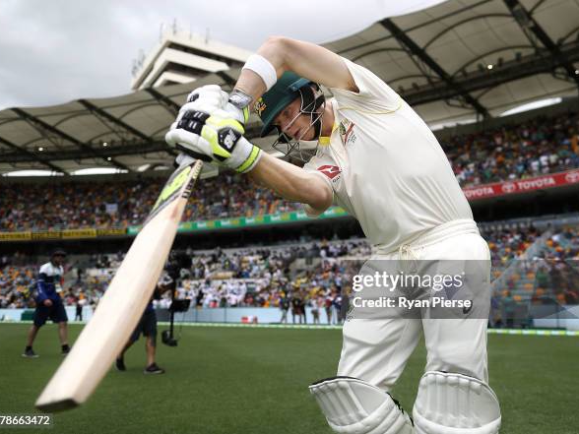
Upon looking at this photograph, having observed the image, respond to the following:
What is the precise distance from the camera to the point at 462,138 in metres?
29.9

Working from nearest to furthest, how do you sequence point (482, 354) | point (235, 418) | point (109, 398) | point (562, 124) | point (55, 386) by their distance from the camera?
point (55, 386), point (482, 354), point (235, 418), point (109, 398), point (562, 124)

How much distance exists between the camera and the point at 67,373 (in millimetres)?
1445

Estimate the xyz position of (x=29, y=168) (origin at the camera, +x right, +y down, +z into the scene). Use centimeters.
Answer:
(-2050, -380, 4082)

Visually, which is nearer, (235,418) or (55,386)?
(55,386)

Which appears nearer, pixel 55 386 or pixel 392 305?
pixel 55 386

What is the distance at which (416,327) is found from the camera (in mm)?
2562

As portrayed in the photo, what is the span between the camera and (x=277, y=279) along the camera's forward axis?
27.6m

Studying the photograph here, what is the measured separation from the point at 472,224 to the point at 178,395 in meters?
4.56

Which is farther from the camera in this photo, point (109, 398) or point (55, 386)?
point (109, 398)

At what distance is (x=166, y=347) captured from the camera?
11446mm

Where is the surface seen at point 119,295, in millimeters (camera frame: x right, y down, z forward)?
(-550, 255, 1681)

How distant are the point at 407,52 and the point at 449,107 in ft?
24.4

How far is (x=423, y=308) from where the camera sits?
8.12 feet

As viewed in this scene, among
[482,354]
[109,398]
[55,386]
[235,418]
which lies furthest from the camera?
[109,398]

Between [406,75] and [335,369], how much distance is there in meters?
19.8

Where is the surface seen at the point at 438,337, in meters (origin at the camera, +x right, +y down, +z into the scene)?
(0.66, 0.53, 2.32)

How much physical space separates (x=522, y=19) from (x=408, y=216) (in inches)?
804

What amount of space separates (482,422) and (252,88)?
1.73 meters

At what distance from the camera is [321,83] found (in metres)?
2.57

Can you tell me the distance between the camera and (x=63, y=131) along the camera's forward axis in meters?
32.8

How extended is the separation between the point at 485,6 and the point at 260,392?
719 inches

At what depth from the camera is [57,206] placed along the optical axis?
40.7 meters
